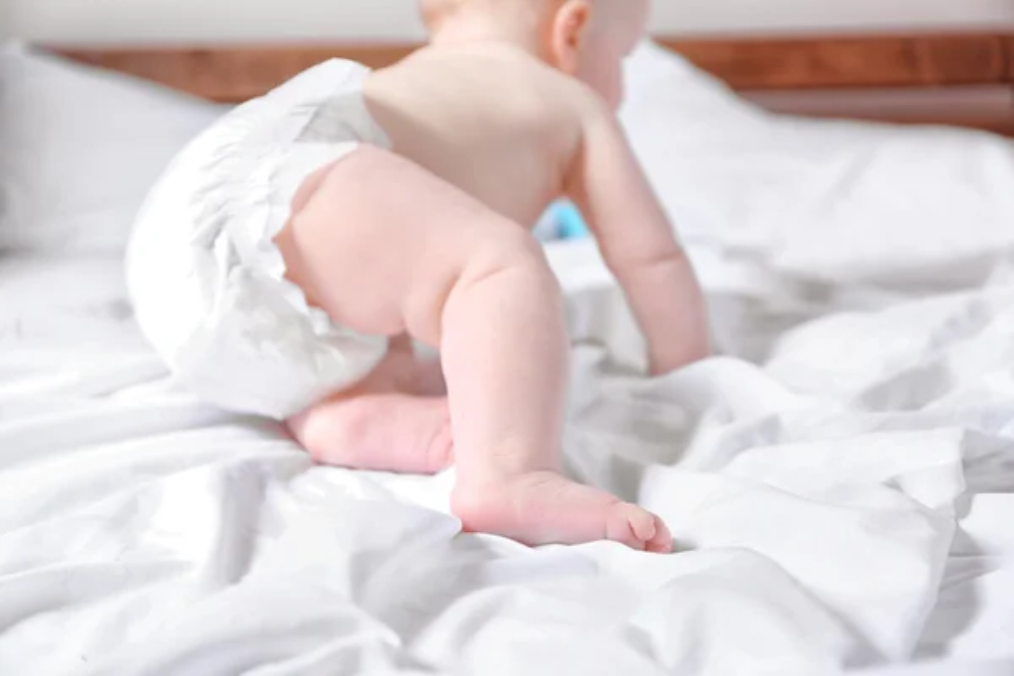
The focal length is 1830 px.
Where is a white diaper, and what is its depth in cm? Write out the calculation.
Pixel: (239, 257)
Opposite edges: (222, 406), (283, 85)
Size in pixels = √((283 - 222)² + (406 - 85)²) = 327 px
Physical size ≈ 19.0 cm
Depth = focal length · physical size / size in pixels = 1830 · 19.0 / 327 = 106.3 cm
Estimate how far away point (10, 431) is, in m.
1.021
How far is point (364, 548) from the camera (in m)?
0.850
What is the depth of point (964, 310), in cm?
123.2
